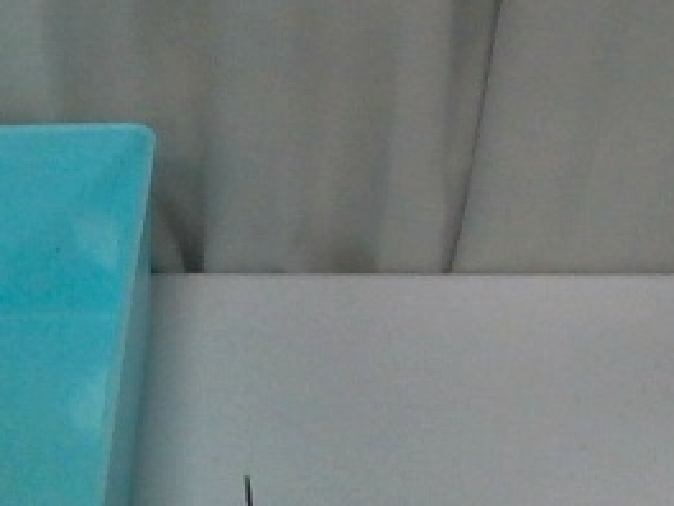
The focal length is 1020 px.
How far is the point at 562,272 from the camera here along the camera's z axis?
53.8 centimetres

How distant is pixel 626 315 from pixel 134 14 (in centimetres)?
27.9

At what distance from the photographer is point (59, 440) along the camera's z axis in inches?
16.88

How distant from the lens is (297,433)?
0.445 metres

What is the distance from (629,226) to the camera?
0.519 meters

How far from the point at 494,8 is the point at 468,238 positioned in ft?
0.410

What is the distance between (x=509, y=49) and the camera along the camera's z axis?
1.457 ft

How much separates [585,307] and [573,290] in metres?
0.014

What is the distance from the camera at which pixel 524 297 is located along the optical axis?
52.1 centimetres

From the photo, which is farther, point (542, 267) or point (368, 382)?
point (542, 267)

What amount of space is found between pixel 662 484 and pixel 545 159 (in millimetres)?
152

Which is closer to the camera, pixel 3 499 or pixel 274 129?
pixel 3 499

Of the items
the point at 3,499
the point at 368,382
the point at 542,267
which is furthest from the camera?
the point at 542,267

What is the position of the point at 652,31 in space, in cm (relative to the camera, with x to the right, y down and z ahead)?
(13.6, -9.6, 43.9)

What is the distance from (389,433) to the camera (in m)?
0.448

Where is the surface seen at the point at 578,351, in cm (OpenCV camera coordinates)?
(11.3, 4.5, 49.3)

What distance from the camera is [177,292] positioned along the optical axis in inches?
20.08

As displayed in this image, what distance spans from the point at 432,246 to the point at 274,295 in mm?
85

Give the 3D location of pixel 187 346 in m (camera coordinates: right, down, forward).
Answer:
(-0.070, 0.043, 0.481)

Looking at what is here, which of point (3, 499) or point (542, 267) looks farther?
point (542, 267)

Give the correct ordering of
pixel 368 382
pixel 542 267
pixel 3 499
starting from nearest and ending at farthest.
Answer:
pixel 3 499
pixel 368 382
pixel 542 267

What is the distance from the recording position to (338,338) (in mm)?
491

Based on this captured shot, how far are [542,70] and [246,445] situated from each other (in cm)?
20.7
